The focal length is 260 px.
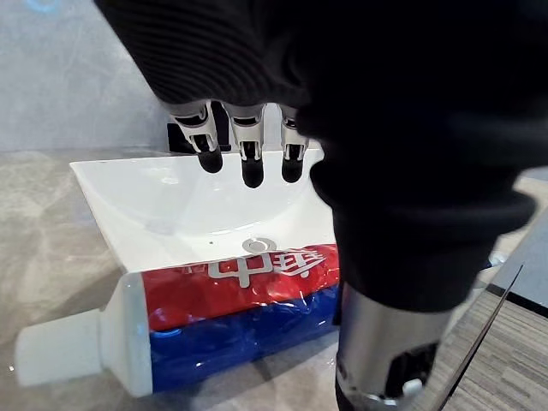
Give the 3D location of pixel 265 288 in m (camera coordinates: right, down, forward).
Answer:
(-0.007, 0.033, 0.117)

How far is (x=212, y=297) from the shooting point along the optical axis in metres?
0.103

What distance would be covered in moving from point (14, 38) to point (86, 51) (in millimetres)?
76

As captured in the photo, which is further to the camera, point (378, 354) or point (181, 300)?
point (181, 300)

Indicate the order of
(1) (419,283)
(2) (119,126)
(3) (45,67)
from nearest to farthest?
(1) (419,283) < (3) (45,67) < (2) (119,126)

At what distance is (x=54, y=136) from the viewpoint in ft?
1.197

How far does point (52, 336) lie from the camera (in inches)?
3.26

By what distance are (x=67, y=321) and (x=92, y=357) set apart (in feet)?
0.048

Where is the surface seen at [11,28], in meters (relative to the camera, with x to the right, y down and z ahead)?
(-0.327, -0.227, 0.303)

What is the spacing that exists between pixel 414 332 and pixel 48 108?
0.485 metres

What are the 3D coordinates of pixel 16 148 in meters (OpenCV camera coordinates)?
(-0.354, -0.090, 0.344)

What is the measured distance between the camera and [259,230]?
47.4 centimetres

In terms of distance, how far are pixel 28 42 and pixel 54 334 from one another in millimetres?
423

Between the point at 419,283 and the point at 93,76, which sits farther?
the point at 93,76

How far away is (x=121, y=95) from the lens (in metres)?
0.399

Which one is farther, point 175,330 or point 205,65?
point 175,330

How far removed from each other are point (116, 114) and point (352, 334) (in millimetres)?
473

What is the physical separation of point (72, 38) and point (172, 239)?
300 mm

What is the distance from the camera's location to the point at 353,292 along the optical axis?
0.212 ft

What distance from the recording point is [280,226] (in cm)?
49.9

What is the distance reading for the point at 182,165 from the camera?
388 millimetres

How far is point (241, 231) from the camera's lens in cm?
45.6

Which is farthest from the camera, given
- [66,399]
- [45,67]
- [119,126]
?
[119,126]
